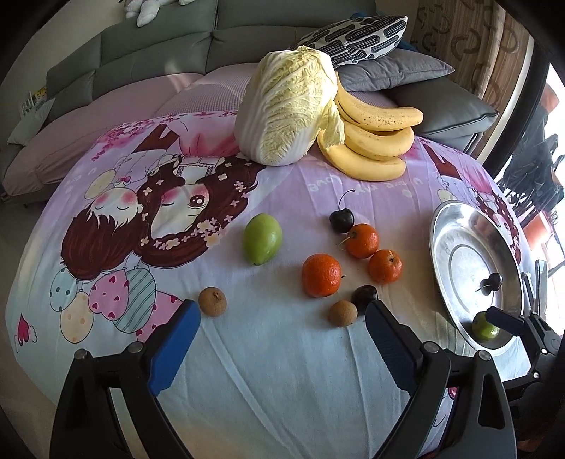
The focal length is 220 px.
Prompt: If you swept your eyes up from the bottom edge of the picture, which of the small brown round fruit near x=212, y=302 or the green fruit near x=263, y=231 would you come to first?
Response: The small brown round fruit

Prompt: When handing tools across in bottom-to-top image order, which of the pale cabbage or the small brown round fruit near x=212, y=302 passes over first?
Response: The small brown round fruit

